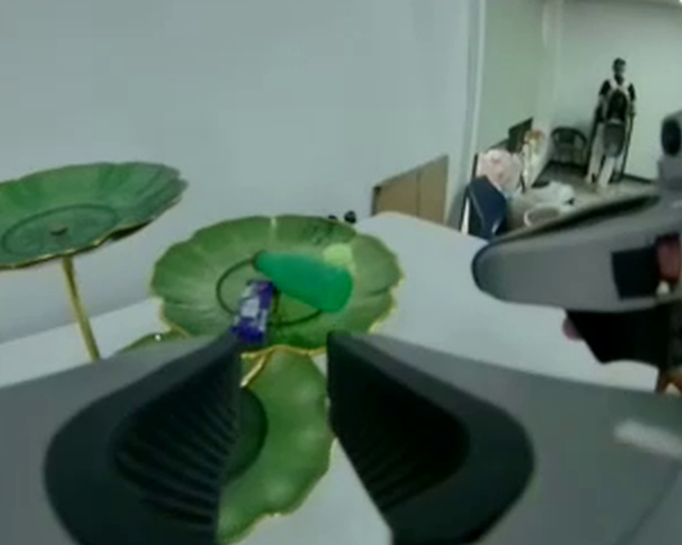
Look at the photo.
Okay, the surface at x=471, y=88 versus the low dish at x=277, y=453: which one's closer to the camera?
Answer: low dish at x=277, y=453
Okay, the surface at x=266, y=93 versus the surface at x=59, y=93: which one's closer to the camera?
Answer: surface at x=59, y=93
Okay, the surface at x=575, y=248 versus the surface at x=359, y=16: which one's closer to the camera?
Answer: surface at x=575, y=248
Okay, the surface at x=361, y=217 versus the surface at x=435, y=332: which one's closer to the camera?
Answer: surface at x=435, y=332
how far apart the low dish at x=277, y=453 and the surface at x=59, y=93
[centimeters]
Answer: 53.3
